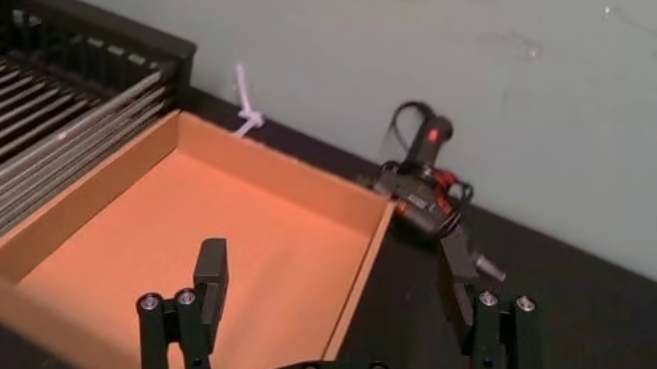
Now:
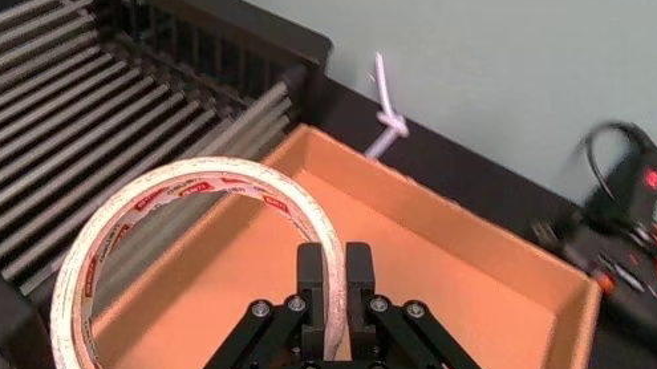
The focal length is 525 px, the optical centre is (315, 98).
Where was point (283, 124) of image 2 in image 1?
[157, 109]
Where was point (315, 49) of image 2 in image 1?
[183, 50]
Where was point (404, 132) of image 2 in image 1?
[259, 123]
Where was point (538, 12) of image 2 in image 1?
[350, 22]
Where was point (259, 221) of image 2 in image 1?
[139, 184]
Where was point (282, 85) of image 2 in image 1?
[156, 74]
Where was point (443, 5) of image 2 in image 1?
[285, 21]
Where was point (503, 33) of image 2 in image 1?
[328, 40]
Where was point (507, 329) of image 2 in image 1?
[334, 248]
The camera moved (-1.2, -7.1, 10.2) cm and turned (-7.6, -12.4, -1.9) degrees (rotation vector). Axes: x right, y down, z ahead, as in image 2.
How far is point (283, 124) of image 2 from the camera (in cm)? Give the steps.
In image 1: (157, 109)
Lens distortion: small
Without the rotation = (157, 109) rotated by (7.6, 12.4, 1.9) degrees = (275, 37)
Parallax in y = 37 − 124 = -87 px
Pixels from centre = 37 − 98 = -61 px
Depth = (focal length × move down − pixels from centre × move ahead) ÷ parallax = (525 × (-7.1) − (-61) × 10.2) ÷ (-87) = (-3727.5 − (-622.2)) ÷ (-87) = -3105.3 ÷ (-87) = 35.7 cm
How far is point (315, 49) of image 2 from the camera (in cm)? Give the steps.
In image 1: (183, 50)
Lens distortion: small
Without the rotation = (183, 50) rotated by (7.6, 12.4, 1.9) degrees = (301, -22)
Parallax in y = -22 − 49 = -71 px
Pixels from centre = -22 − 98 = -120 px
Depth = (focal length × move down − pixels from centre × move ahead) ÷ parallax = (525 × (-7.1) − (-120) × 10.2) ÷ (-71) = (-3727.5 − (-1224)) ÷ (-71) = -2503.5 ÷ (-71) = 35.3 cm
